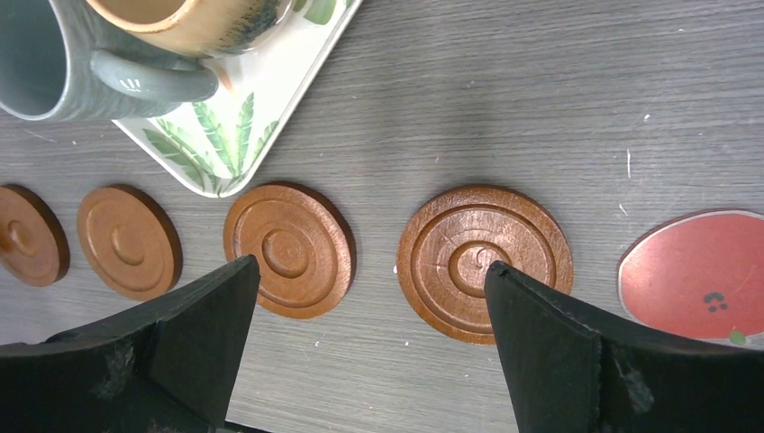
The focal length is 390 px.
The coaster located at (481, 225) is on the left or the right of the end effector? right
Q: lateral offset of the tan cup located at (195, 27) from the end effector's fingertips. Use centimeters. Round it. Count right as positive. -8
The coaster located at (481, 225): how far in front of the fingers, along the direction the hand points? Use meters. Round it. 0.07
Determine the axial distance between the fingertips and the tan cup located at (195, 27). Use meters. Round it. 0.10
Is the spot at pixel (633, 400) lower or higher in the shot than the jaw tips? lower
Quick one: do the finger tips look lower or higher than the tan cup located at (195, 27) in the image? lower
